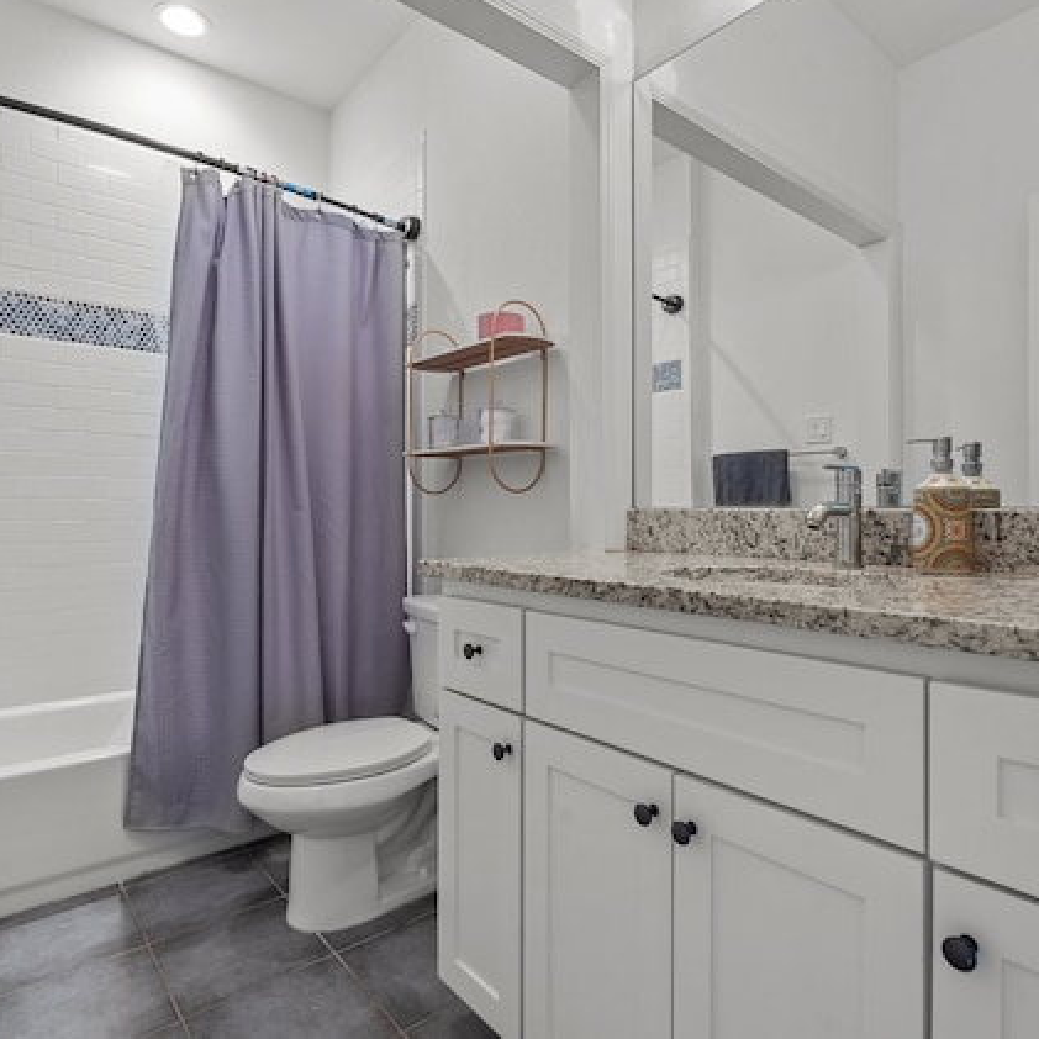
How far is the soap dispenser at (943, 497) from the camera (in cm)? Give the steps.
Opposite edges: (943, 436), (943, 574)
Physical span ≈ 20.8 cm
Span in pixels = 574 - 436 = 138 px
Focal length ≈ 720 px
Distance from the camera = focal length × physical span / span in pixels = 720 × 20.8 / 138 = 108.5 cm
